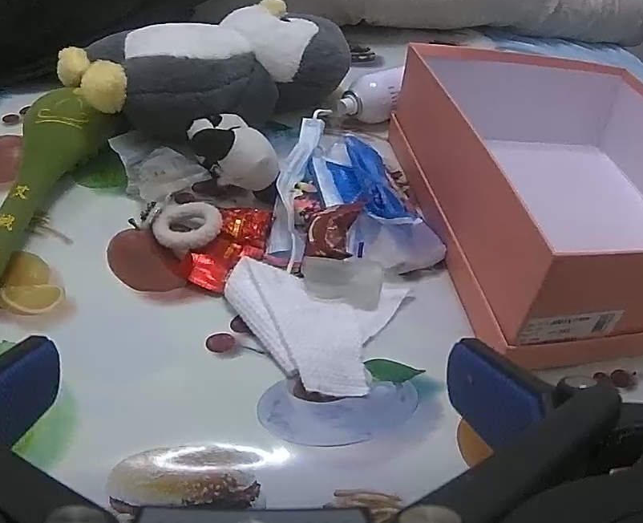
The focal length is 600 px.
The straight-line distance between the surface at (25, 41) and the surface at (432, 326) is 56 cm.
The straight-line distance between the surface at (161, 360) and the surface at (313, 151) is 26 cm.
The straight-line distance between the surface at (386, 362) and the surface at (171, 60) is 34 cm.
